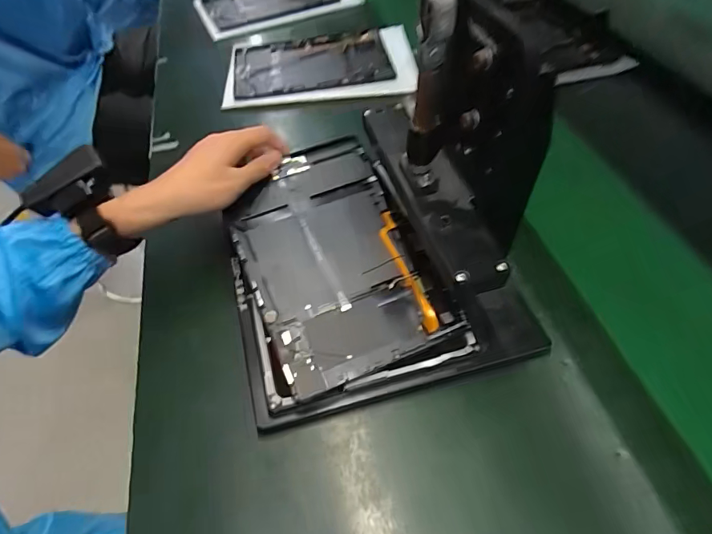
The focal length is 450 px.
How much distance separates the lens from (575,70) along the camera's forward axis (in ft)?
2.25

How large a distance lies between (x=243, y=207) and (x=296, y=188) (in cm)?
5.5

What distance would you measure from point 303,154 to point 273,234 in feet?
0.32

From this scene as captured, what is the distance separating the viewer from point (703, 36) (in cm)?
111.4

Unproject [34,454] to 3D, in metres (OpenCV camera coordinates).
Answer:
(-0.678, 0.394, 0.914)

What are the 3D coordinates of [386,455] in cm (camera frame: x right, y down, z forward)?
(2.1, 13.6, 32.6)

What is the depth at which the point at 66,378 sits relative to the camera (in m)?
1.02

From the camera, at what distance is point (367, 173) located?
454mm

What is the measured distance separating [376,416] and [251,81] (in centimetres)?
54.4

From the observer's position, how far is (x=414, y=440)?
330 mm

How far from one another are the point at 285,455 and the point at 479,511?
0.14 m

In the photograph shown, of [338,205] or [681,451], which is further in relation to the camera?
[338,205]

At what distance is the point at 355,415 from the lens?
346 millimetres

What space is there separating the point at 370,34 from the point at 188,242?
49.9 centimetres

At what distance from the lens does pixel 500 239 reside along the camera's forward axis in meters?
0.38

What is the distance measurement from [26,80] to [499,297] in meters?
0.90

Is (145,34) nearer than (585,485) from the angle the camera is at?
No

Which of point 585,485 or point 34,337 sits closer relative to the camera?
point 585,485

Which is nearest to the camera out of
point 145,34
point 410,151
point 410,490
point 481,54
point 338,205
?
point 481,54

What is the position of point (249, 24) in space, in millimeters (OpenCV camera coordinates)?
(-193, -438, 803)

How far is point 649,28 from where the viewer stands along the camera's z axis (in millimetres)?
1173

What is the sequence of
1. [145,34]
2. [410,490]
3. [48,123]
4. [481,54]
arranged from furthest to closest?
[145,34] > [48,123] > [410,490] > [481,54]

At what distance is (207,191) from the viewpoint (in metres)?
0.39
